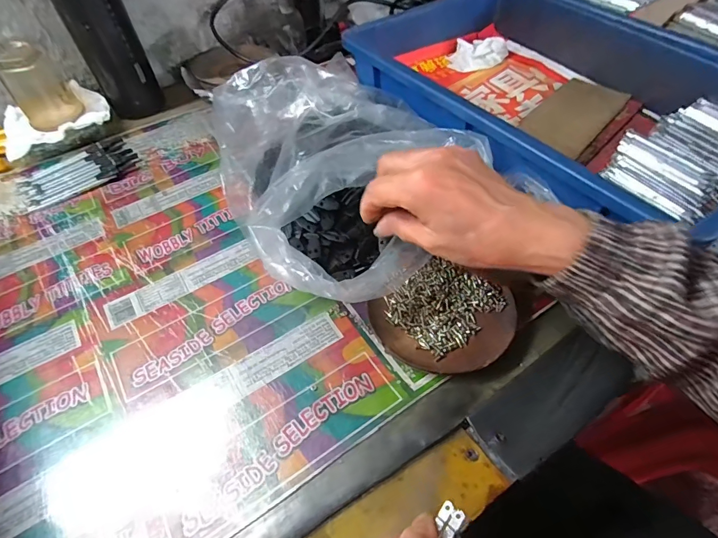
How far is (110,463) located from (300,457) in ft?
0.419

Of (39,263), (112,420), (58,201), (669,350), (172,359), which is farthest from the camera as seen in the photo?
(58,201)

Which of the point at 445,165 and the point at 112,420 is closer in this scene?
the point at 445,165

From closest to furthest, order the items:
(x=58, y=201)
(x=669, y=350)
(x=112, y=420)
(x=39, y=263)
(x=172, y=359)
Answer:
(x=669, y=350), (x=112, y=420), (x=172, y=359), (x=39, y=263), (x=58, y=201)

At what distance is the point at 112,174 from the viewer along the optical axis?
44.6 centimetres

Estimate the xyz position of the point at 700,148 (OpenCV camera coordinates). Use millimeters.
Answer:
(340, -120, 402)

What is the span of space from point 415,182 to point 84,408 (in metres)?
0.287

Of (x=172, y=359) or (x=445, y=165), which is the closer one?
(x=445, y=165)

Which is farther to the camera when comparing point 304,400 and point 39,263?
point 39,263

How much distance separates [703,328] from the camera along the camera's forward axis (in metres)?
0.209

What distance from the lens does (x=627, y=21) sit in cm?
49.3

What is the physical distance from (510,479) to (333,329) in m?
0.163

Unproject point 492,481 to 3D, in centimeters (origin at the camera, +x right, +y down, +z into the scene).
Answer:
(8.7, 13.8, 26.2)

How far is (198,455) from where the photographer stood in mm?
274

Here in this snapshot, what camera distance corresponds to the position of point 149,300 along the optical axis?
352mm

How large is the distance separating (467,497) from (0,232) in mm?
488

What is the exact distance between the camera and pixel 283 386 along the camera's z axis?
11.92 inches

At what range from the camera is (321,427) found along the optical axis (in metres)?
0.284

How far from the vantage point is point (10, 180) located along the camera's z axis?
44.5 centimetres

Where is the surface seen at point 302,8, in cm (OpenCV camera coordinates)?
(-7.9, -36.4, 56.3)

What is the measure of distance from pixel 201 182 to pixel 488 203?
327 millimetres

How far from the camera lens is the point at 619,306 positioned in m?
0.228

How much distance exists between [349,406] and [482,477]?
3.90 inches
